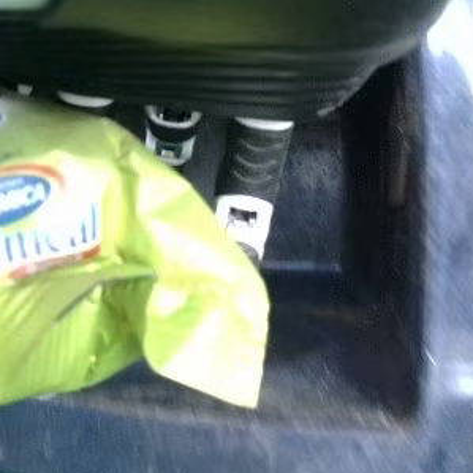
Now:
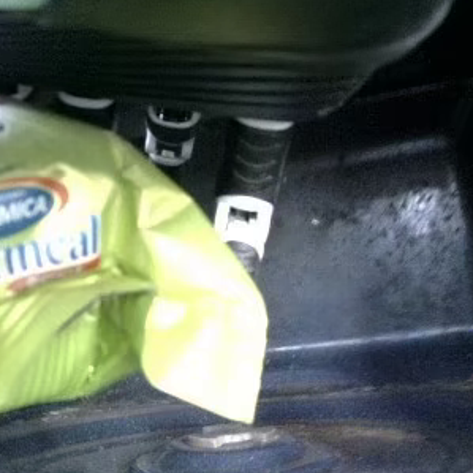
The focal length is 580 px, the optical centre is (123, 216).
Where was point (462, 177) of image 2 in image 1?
[351, 146]
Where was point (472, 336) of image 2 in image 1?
[338, 272]
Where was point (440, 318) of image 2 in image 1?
[315, 254]
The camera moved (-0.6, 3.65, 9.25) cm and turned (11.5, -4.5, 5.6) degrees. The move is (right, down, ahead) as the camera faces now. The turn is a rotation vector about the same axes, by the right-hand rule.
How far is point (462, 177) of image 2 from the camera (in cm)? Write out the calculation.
Same point in image 1: (351, 146)
Lens distortion: too large to triangulate
Depth by eye ≈ 33.7 cm
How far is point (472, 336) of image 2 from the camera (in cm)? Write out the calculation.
Same point in image 1: (338, 272)
Lens distortion: too large to triangulate
Depth by eye ≈ 31.7 cm
